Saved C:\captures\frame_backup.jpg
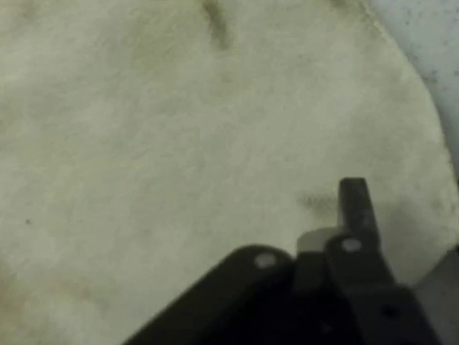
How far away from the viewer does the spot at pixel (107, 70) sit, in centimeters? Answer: Approximately 19.9 centimeters.
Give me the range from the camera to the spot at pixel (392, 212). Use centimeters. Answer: The camera is 18.3 centimeters from the spot at pixel (392, 212).
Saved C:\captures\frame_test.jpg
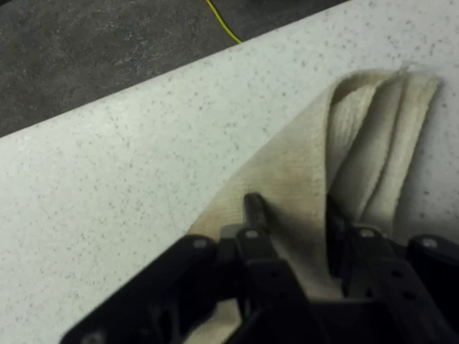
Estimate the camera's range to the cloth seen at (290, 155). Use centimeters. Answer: Roughly 15.3 centimeters.
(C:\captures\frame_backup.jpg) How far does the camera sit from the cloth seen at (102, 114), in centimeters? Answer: 20.0 centimeters.
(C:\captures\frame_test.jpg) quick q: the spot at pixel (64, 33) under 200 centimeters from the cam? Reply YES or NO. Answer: YES
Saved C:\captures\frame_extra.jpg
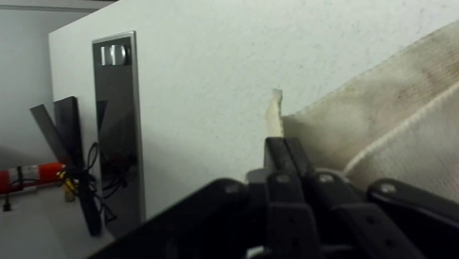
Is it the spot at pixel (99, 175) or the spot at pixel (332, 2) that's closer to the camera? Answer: Should be the spot at pixel (332, 2).
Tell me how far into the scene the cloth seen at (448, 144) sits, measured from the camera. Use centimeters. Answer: Maybe 16.5 centimeters.
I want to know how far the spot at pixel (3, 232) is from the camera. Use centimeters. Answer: Estimated at 110.2 centimeters.
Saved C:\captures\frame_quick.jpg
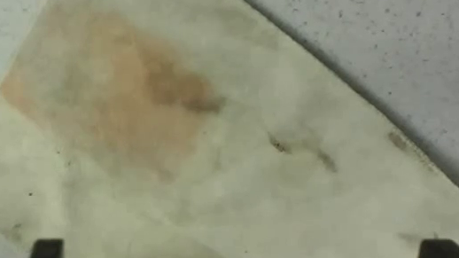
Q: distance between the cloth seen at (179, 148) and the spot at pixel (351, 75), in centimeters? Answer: Roughly 11.2 centimeters in a straight line.
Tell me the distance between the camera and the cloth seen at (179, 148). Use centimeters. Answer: Roughly 40.5 centimeters.
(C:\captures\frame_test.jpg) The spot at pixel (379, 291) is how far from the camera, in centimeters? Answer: It's roughly 9.3 centimeters from the lens.
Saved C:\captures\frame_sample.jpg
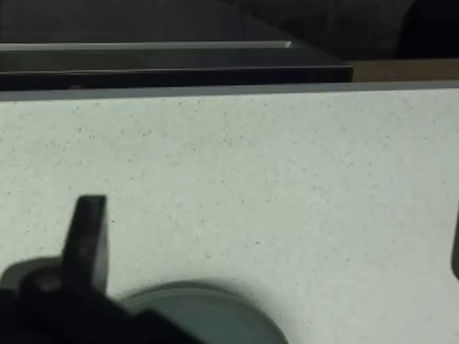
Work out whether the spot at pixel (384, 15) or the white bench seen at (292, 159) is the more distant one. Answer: The spot at pixel (384, 15) is deeper.
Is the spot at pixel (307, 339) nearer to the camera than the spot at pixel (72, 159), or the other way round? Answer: The spot at pixel (72, 159).
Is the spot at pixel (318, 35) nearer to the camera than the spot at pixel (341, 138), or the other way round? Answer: I'd say the spot at pixel (341, 138).
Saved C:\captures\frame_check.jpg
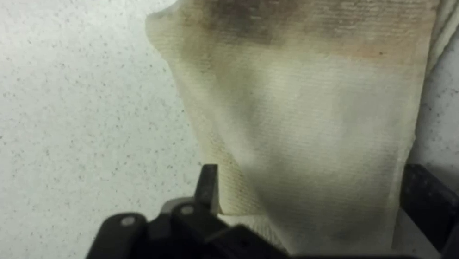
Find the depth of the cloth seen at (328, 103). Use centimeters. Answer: Close to 15.4 centimeters.
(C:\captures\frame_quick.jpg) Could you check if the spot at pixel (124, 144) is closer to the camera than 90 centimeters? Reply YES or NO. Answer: YES
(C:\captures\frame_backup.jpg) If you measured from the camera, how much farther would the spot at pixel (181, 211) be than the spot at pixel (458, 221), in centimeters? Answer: The spot at pixel (181, 211) sits 3.2 centimeters further back.
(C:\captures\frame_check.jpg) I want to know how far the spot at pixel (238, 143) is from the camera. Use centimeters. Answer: Roughly 16.9 centimeters from the viewpoint.
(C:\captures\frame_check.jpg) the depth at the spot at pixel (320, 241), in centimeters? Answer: About 16.5 centimeters from the camera.
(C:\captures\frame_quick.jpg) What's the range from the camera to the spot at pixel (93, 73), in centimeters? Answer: About 39.0 centimeters.
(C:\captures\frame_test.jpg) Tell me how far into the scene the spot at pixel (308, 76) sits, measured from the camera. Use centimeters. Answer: 17.1 centimeters from the camera.
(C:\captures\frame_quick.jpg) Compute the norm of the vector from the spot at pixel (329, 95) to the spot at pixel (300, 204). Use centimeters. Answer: Somewhere around 8.0 centimeters.
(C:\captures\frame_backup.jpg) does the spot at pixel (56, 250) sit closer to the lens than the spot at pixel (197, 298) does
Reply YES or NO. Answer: NO
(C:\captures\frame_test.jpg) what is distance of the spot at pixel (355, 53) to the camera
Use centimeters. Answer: Somewhere near 16.3 centimeters.
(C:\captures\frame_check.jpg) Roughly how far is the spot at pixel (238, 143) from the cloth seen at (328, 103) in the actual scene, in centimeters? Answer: Roughly 4.7 centimeters in a straight line.
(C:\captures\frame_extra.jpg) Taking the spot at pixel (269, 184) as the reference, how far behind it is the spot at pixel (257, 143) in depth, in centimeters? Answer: Roughly 29.1 centimeters farther from the camera.
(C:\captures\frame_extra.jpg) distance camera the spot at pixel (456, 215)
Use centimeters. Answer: Around 11.0 centimeters.
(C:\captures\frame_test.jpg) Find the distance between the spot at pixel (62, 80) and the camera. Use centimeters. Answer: It's roughly 136.6 centimeters from the lens.
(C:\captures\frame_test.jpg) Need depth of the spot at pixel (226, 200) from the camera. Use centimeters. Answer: Depth: 17.1 centimeters.
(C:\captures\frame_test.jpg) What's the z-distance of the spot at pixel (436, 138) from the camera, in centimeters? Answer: It's about 15.7 centimeters away.
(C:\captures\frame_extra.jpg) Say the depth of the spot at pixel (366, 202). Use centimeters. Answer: Around 11.0 centimeters.
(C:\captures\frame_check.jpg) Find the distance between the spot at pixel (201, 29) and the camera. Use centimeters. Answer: Roughly 16.4 centimeters from the viewpoint.
